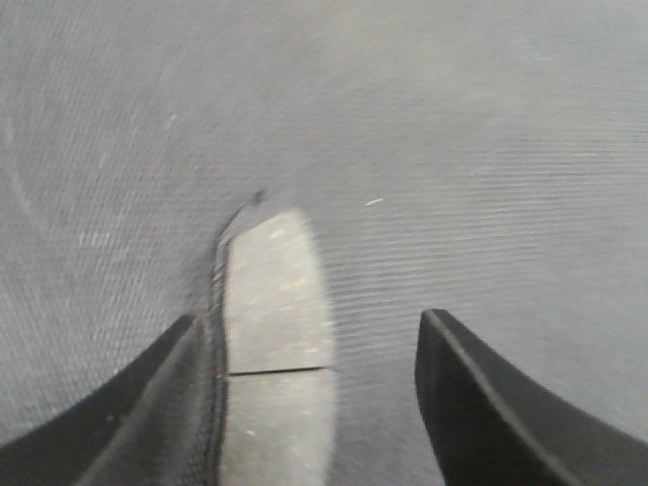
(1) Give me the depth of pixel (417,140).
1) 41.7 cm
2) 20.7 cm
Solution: 2
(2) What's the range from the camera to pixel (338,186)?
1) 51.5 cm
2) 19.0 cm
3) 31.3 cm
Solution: 2
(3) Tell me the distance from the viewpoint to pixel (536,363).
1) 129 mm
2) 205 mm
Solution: 2
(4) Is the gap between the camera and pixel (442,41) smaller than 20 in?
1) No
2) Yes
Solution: 2
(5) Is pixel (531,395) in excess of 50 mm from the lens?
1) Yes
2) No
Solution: 1
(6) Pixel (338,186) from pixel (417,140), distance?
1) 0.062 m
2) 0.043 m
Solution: 2
